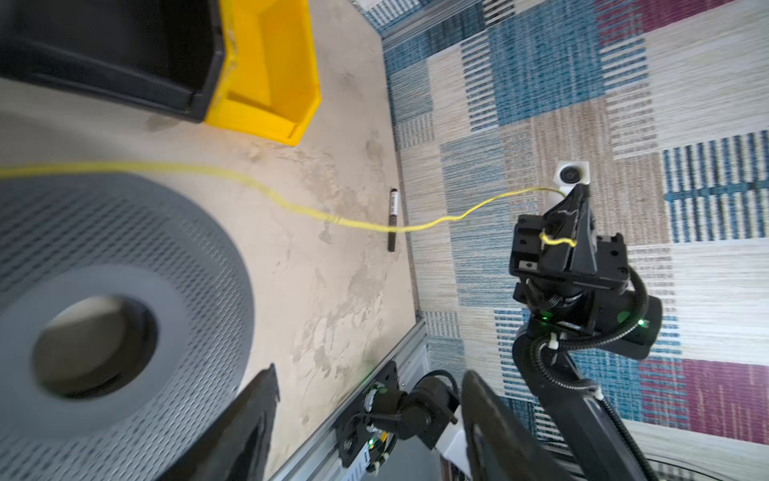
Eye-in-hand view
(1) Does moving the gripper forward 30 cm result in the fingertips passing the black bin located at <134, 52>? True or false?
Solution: true
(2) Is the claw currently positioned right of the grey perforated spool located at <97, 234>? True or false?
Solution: true
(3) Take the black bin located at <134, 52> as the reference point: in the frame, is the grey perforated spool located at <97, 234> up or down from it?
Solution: down
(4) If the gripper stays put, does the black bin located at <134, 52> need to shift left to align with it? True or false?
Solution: false
